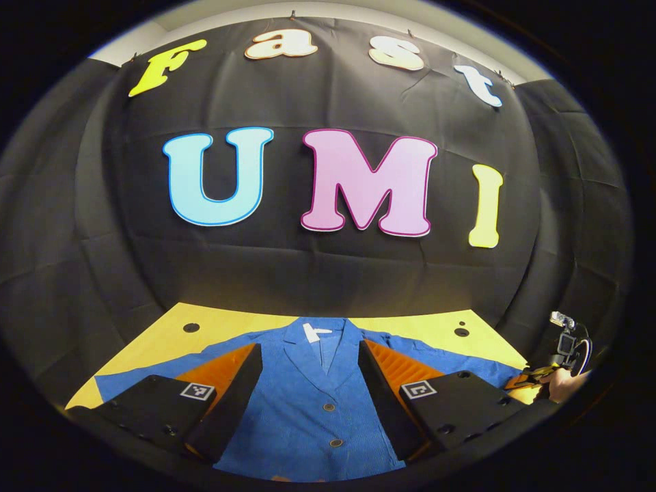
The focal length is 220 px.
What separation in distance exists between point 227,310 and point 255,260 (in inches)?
9.77

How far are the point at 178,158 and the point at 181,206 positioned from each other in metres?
0.170

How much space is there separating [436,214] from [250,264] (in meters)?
0.561

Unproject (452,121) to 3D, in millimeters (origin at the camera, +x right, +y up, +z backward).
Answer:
(378, 413, -465)

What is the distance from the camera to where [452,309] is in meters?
0.675

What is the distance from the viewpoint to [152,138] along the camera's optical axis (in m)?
0.451

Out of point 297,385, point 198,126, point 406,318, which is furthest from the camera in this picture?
point 406,318

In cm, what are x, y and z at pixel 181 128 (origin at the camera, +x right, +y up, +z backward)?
(-42.8, 41.0, -45.5)

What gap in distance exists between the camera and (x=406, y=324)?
24.39 inches

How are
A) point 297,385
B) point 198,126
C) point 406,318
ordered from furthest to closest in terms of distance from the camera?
point 406,318 → point 198,126 → point 297,385

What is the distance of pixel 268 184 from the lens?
53.0 centimetres

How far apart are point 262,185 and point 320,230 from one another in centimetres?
20.4

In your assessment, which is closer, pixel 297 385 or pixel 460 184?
pixel 297 385

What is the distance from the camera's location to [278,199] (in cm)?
54.4

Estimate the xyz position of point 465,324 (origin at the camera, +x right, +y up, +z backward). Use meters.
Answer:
(0.467, -0.291, -0.579)

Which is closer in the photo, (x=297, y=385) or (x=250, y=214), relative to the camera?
(x=297, y=385)

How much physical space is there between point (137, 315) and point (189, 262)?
423mm

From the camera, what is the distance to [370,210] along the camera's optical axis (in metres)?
0.552

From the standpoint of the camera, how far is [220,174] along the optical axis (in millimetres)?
513

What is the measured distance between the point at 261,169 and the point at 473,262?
0.720 metres

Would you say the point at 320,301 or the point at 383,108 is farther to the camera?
the point at 320,301

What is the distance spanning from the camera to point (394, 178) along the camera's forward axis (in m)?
0.524

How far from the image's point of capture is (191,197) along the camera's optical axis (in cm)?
52.6
